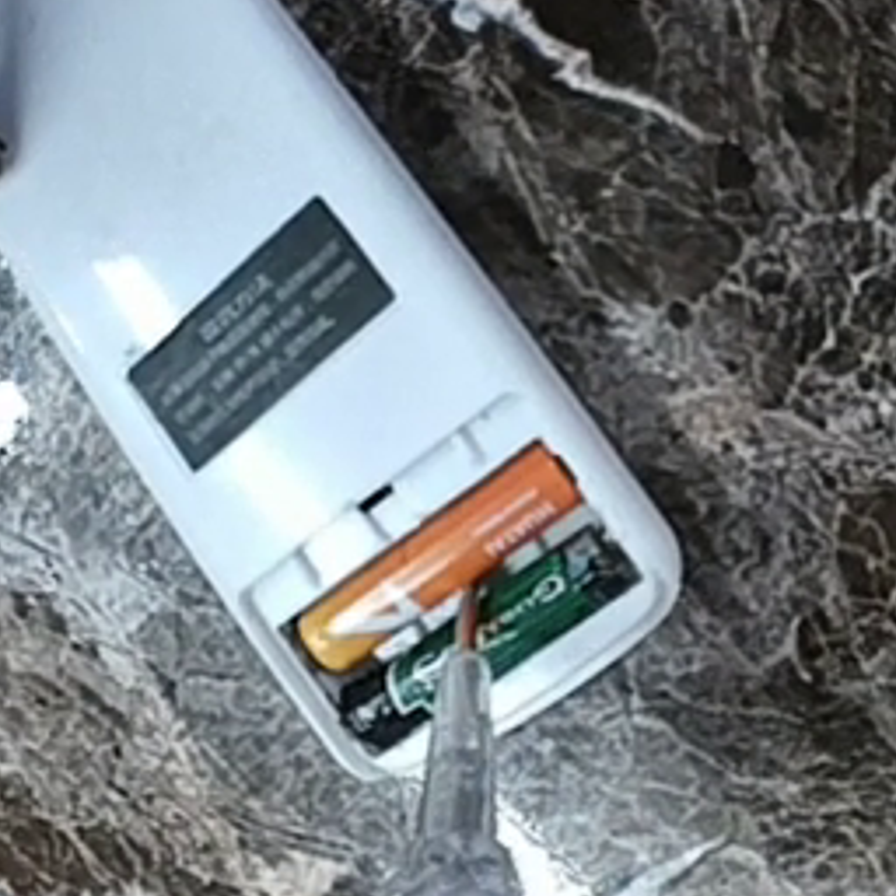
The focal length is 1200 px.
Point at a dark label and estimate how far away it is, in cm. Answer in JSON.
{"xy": [260, 334], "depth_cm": 15.1}
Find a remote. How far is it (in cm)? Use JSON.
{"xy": [180, 194], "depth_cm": 15.4}
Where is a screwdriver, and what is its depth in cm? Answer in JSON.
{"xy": [449, 876], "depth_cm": 9.5}
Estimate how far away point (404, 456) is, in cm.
14.6
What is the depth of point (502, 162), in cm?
16.2
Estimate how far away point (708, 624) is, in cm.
15.5
